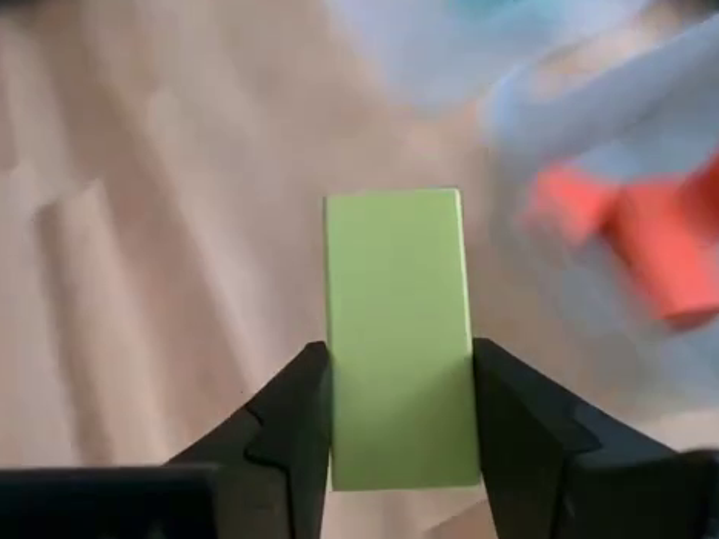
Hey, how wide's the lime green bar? 2.8 centimeters
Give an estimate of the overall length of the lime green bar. 6.0 centimeters
